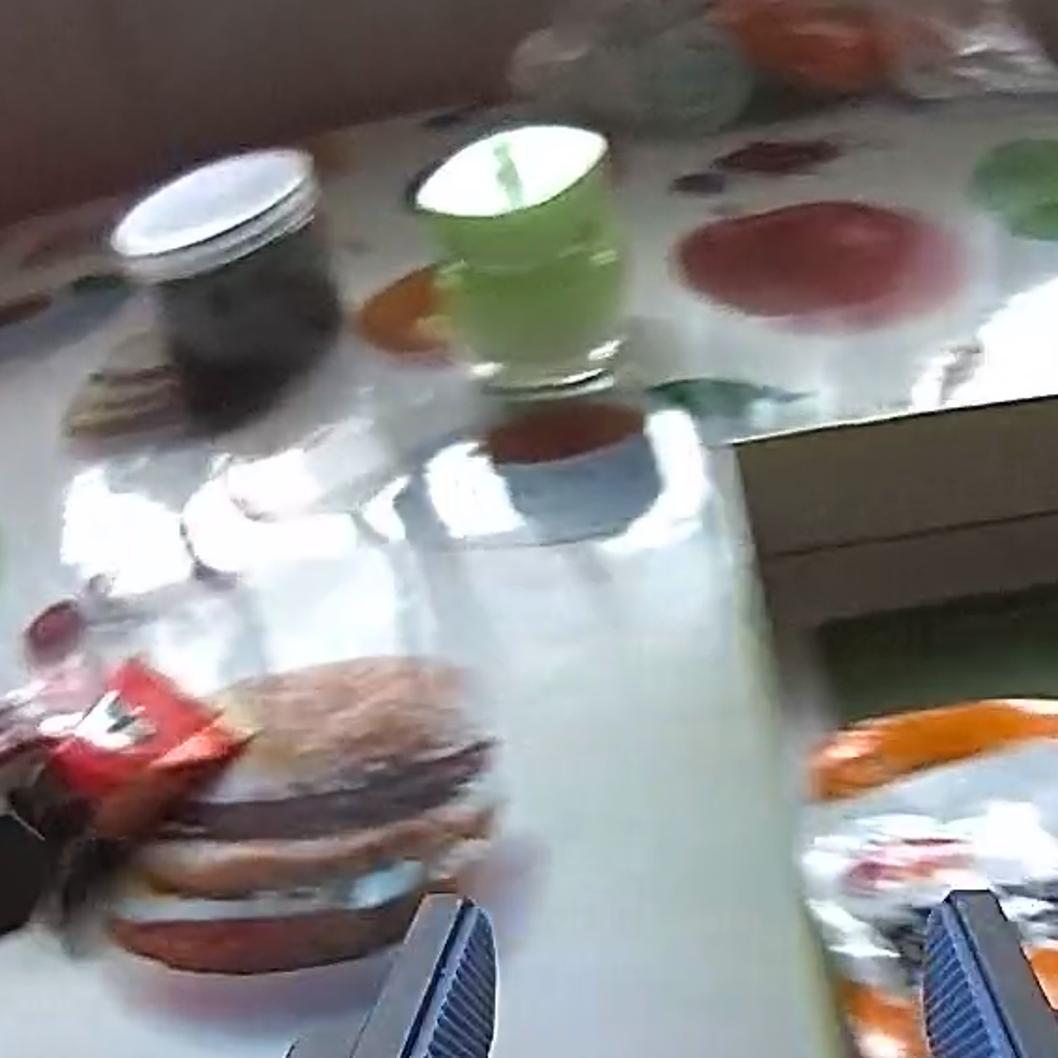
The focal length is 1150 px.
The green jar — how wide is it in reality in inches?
Around 2.1 in, I'd say.
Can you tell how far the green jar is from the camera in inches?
Somewhere near 12.2 in.
